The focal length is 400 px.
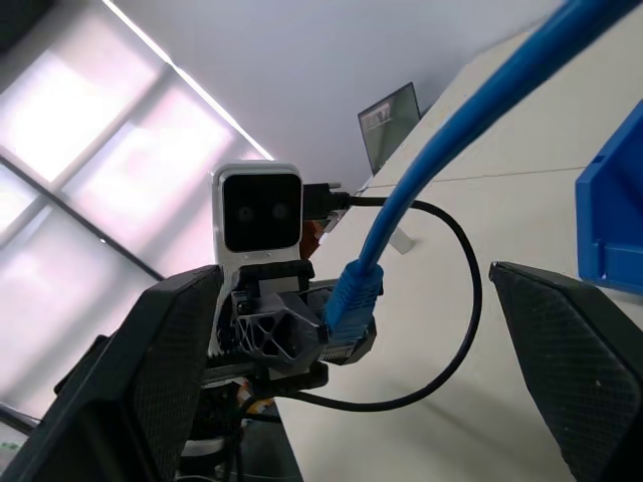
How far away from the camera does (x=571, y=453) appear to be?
0.071 meters

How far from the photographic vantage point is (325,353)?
5.67 inches

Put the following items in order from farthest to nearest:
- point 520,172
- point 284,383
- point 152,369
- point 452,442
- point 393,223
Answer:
point 520,172, point 452,442, point 284,383, point 393,223, point 152,369

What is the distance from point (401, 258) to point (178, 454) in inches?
17.73

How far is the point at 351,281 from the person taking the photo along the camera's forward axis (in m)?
0.105

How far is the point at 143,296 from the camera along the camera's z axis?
7.5cm

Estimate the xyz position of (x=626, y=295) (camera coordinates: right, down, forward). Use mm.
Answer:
(195, 35, 247)

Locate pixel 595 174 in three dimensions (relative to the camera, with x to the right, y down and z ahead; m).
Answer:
(0.161, -0.038, 0.226)

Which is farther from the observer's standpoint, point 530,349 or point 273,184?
point 273,184

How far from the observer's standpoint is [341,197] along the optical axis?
0.226m

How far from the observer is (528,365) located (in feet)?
0.281

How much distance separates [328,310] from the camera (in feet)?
0.399

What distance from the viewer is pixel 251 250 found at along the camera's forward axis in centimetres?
20.4

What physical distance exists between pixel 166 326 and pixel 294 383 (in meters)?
0.132

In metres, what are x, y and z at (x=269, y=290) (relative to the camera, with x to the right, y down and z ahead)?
(-0.023, 0.025, 0.198)

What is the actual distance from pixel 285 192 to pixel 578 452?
16.1 centimetres

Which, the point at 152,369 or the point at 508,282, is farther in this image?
the point at 508,282

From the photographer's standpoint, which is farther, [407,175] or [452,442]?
[452,442]

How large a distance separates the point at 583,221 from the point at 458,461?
0.172 meters

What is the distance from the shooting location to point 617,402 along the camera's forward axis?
60mm

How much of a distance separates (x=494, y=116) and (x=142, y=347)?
0.213 ft

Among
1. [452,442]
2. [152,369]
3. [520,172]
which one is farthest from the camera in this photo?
[520,172]

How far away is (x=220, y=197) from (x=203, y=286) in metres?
0.108
